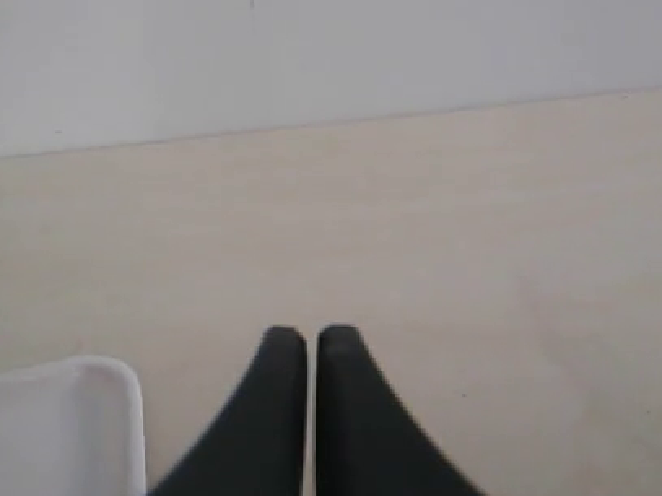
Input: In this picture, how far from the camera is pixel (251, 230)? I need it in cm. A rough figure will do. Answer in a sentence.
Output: Pixel (251, 230) lies at roughly 50 cm from the camera.
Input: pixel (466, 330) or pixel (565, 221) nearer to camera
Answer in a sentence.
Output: Of pixel (466, 330) and pixel (565, 221), nearest the camera position is pixel (466, 330).
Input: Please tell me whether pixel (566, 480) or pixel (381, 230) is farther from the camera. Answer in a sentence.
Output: Comparing pixel (381, 230) and pixel (566, 480), the more distant object is pixel (381, 230).
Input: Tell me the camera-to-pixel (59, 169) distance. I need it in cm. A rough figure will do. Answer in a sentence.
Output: In camera coordinates, pixel (59, 169) has a depth of 58 cm.
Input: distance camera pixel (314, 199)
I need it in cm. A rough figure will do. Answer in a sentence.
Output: Pixel (314, 199) sits 52 cm from the camera.
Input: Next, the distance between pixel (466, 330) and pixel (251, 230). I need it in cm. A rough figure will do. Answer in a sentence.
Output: Going straight from pixel (466, 330) to pixel (251, 230) covers 15 cm.
